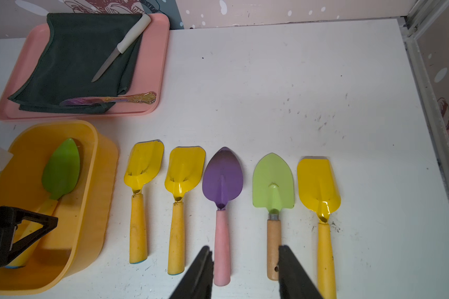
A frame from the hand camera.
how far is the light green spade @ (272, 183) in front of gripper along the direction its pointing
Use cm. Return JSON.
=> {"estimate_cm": 19.4}
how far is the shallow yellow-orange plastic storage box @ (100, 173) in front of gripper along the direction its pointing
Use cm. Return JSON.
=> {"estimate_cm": 18.7}
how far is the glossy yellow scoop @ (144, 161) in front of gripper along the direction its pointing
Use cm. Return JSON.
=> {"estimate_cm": 22.0}
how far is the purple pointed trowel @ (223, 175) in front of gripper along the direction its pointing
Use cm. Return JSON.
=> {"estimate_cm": 19.9}
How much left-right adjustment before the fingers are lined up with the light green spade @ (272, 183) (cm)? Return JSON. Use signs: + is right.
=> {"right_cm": 5.0}
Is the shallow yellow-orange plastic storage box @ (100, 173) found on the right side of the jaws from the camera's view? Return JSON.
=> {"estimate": false}
